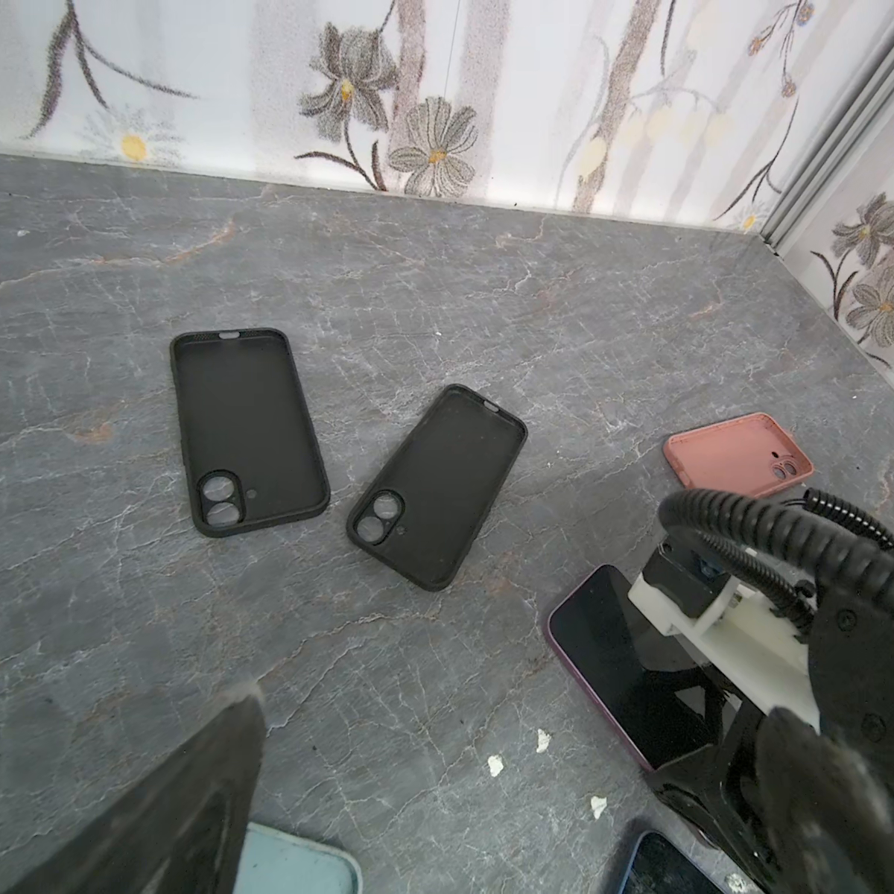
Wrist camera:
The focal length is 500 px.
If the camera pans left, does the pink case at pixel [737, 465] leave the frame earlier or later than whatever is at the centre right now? earlier
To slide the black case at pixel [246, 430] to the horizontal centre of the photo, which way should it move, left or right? right
